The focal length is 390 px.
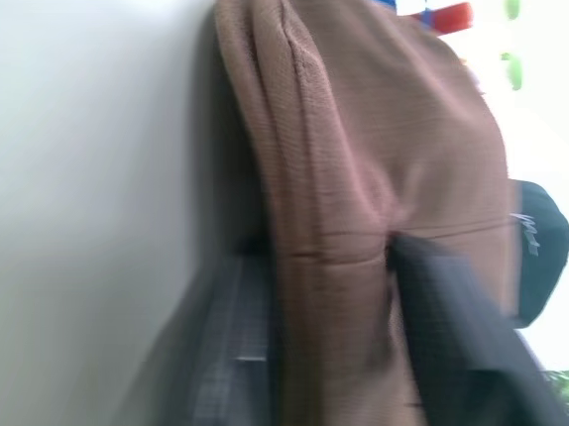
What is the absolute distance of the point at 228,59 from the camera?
79mm

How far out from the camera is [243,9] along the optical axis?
0.287ft

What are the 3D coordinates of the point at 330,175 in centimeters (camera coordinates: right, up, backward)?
(0.9, 0.7, -7.3)

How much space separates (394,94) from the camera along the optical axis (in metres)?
0.115

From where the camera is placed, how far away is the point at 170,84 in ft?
0.289

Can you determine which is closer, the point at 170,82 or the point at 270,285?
the point at 270,285

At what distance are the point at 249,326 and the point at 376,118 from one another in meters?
0.076

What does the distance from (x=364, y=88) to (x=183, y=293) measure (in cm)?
7.5

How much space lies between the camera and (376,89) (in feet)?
0.375

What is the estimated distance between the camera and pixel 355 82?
4.42 inches

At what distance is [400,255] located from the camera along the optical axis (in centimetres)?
7.6

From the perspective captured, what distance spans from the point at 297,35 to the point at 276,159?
0.028m

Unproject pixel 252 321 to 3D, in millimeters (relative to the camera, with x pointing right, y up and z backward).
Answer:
(-5, -17, -61)

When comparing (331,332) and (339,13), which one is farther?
(339,13)

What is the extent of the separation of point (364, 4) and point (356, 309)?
0.304 ft

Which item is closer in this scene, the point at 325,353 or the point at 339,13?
the point at 325,353

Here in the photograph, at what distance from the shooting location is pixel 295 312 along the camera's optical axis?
0.238 feet

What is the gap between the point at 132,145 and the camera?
0.077m

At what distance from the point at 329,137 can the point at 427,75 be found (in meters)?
0.064

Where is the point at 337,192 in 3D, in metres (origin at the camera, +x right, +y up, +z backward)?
(0.010, 0.004, -0.073)

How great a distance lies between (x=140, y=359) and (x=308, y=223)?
41 millimetres
